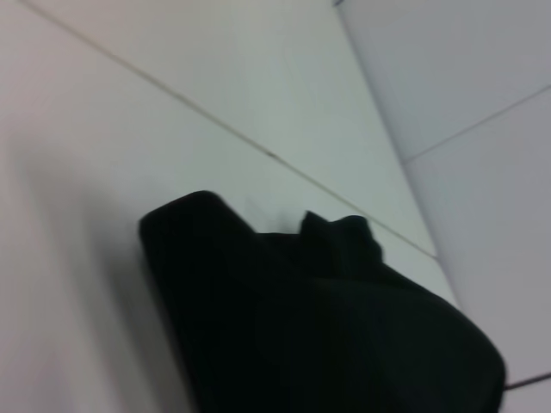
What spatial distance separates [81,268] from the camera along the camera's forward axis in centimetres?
21.8

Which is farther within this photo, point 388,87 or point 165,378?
point 388,87

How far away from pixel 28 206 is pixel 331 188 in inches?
14.09

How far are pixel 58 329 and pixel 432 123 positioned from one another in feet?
2.50

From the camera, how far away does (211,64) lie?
41.8 centimetres

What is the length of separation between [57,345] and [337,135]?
48.4 cm

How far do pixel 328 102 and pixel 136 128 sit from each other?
0.41m

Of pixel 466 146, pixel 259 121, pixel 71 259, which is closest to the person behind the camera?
pixel 71 259

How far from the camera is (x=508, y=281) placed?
732 mm

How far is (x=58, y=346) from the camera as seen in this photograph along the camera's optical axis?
7.57 inches

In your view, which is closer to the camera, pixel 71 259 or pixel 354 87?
pixel 71 259

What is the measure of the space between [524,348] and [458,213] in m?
0.21

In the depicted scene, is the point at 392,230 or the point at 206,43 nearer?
the point at 206,43

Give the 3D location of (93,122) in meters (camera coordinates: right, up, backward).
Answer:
(-0.089, 0.044, -0.266)

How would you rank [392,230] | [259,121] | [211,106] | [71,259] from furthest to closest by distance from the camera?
[392,230], [259,121], [211,106], [71,259]

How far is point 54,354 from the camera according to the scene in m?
0.19

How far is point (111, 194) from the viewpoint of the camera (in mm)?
253

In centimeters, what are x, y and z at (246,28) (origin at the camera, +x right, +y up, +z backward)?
(-2.3, 18.2, -52.8)

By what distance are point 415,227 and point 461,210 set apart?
0.09 meters

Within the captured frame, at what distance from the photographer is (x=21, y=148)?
0.22 meters

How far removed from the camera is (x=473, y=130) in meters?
0.81

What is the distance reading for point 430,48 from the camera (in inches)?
34.79

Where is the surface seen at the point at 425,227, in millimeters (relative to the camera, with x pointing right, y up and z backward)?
(239, -28, -807)
